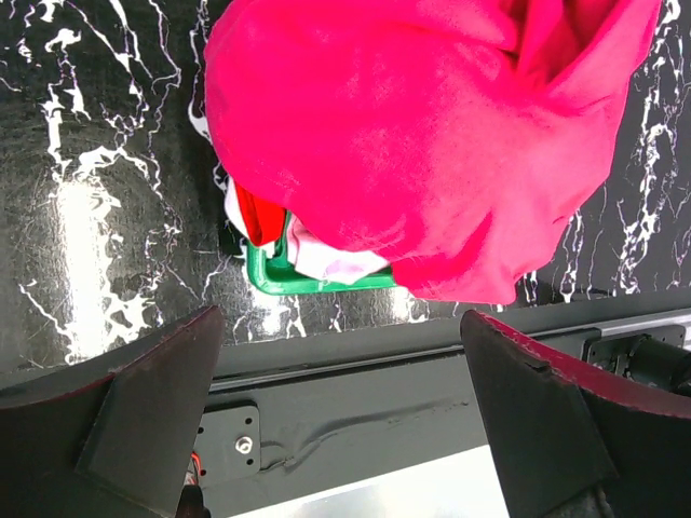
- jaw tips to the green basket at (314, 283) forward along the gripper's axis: 10.7 centimeters.
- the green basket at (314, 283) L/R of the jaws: Left.
